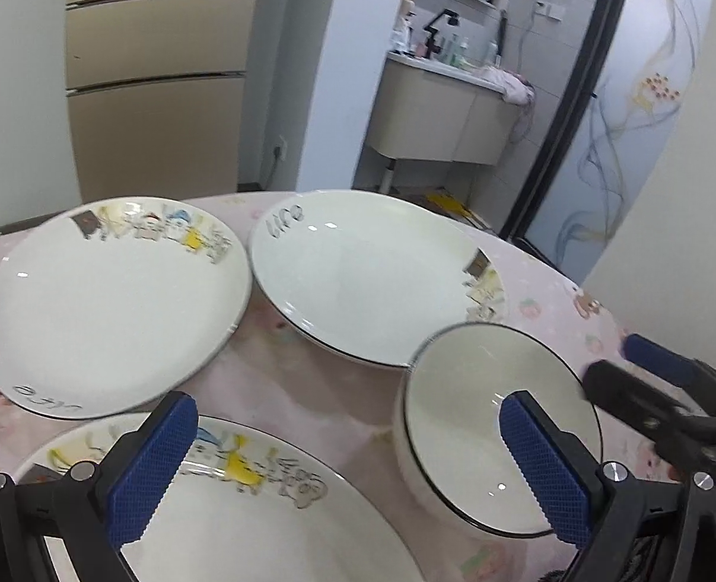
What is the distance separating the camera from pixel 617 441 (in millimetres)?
230

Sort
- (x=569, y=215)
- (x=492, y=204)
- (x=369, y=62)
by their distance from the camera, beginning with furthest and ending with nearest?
(x=492, y=204) → (x=569, y=215) → (x=369, y=62)

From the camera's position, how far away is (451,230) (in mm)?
342

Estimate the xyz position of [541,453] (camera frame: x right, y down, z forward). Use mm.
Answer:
(48, 43, 80)

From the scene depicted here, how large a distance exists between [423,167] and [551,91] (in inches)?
35.89

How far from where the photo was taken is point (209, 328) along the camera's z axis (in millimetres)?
224

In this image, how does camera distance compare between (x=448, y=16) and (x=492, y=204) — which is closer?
(x=448, y=16)

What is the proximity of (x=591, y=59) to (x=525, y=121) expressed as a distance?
53.4 cm

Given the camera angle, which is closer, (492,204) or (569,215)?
(569,215)

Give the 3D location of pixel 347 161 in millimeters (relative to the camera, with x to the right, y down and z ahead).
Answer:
(-40, -500, 1342)

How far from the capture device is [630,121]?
1.216 m

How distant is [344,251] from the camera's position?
1.064ft

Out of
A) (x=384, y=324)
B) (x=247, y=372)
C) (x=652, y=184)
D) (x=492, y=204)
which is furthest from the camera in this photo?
(x=492, y=204)

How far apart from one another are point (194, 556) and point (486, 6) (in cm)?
223.7

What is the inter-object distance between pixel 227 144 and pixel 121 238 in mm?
861

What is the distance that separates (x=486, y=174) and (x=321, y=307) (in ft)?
6.626

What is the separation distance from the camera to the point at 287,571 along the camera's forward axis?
12.7 centimetres

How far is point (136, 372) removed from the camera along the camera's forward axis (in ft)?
0.618

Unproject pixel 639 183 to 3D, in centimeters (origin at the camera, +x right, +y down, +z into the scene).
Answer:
(131.8, -49.7, 126.8)

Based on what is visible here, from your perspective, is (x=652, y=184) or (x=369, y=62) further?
(x=369, y=62)

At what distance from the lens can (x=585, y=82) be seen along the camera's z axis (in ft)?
4.320

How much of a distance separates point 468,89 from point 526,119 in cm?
54.9

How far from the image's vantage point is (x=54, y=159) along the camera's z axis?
107.3 cm
